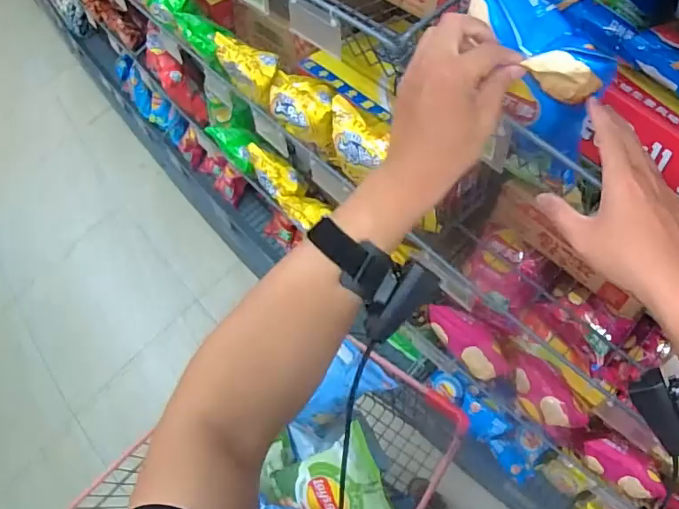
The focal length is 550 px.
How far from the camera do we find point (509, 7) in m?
0.388

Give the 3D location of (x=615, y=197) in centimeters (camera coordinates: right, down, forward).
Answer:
(19.2, -4.2, 34.6)

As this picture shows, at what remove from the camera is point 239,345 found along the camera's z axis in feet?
1.109

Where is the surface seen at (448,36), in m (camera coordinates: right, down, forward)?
(0.072, -0.156, 0.362)

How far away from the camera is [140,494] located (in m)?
0.284

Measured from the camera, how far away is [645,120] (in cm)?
46.2

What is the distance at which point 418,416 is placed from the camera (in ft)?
4.144

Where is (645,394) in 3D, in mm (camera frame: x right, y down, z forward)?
(220, 106, 346)

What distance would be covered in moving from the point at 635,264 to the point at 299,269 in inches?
9.06

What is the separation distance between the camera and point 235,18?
3.812ft

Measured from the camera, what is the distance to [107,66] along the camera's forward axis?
6.647 feet

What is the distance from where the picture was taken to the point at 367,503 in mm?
681

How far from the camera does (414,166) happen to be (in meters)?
0.375
